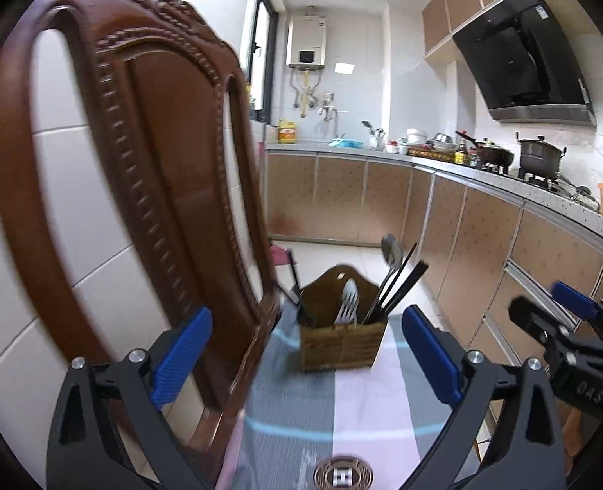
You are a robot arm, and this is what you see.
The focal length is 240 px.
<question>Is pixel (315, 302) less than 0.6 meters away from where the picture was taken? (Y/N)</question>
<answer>Y</answer>
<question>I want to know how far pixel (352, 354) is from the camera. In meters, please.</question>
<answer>0.398</answer>
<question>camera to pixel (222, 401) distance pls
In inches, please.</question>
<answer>9.7</answer>
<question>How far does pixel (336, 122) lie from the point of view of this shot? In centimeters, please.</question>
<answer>207.3</answer>
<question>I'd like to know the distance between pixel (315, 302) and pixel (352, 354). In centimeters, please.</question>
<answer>12.0</answer>
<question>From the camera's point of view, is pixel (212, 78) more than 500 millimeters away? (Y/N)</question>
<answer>N</answer>
